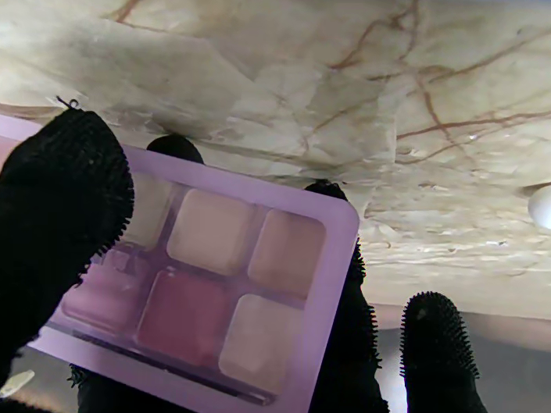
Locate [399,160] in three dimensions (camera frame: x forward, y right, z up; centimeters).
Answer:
(11.0, 3.1, 1.1)

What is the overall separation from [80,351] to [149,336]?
0.057 ft

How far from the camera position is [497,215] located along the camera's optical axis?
14.0cm

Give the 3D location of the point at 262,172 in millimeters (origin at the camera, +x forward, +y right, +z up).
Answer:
(129, -4, 10)

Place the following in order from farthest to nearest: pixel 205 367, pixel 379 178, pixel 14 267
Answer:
1. pixel 379 178
2. pixel 205 367
3. pixel 14 267

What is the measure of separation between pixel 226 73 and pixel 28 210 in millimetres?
43

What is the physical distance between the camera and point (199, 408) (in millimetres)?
94

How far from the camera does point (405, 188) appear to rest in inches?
5.06

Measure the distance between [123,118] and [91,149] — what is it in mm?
29

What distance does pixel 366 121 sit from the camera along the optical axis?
0.09 metres

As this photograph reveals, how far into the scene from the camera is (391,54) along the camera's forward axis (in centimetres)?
7.2

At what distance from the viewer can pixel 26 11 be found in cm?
7.2

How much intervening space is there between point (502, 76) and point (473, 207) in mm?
69

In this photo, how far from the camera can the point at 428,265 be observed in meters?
0.23

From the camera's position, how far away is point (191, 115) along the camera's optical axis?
0.333ft

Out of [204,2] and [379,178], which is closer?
[204,2]

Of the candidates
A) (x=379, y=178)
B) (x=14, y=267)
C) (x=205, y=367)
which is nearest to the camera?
(x=14, y=267)

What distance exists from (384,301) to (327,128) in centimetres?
36.1

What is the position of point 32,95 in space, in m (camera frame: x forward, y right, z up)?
(0.099, -0.057, 0.026)

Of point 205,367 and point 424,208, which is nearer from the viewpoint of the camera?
point 205,367

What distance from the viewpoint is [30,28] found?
0.08 meters

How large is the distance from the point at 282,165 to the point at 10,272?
7.8 cm

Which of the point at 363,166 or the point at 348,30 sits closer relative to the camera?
the point at 348,30
